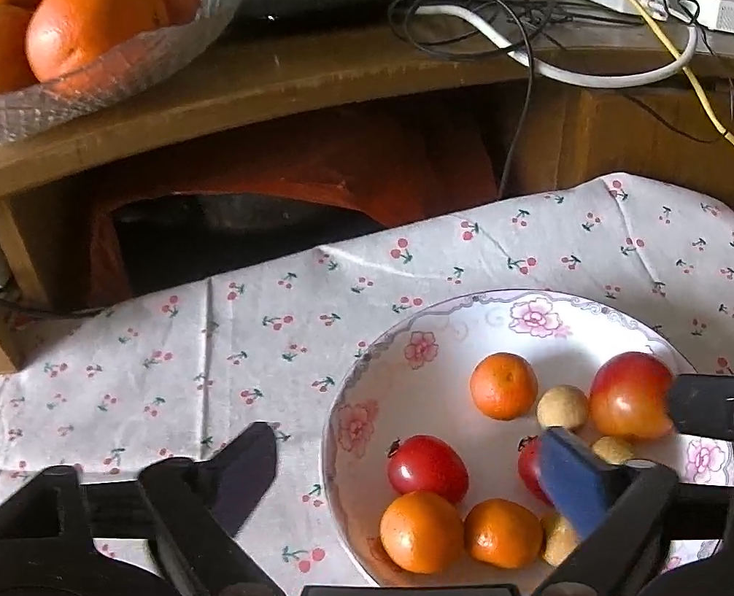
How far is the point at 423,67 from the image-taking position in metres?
0.30

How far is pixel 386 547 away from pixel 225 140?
1.106ft

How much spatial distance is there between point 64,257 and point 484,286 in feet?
1.00

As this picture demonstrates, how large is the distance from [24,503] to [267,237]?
1.214 feet

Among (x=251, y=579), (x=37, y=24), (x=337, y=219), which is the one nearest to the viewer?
(x=251, y=579)

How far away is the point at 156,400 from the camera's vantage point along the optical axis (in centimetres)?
29.9

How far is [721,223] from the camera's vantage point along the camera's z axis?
0.34m

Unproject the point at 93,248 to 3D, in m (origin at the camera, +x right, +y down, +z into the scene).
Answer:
(-0.206, -0.038, 0.372)

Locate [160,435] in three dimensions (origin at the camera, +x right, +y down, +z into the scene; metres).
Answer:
(-0.115, 0.074, 0.279)

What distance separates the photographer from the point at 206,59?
33.5 cm

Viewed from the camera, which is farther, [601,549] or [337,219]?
[337,219]

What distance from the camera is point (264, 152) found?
0.40 m

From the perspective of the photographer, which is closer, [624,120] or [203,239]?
[624,120]

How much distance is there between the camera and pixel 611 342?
263mm

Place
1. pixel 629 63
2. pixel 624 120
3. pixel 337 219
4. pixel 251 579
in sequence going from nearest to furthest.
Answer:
pixel 251 579 < pixel 629 63 < pixel 624 120 < pixel 337 219

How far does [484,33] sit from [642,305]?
19.7 cm

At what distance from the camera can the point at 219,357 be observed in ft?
1.05

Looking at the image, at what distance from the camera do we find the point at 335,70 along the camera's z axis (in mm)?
292

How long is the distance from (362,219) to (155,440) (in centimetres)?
22.2

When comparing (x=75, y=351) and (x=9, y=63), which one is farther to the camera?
(x=75, y=351)

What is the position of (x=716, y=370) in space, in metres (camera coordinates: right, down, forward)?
(0.200, 0.041, 0.266)

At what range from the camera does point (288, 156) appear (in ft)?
1.30

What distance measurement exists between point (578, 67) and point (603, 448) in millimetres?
239
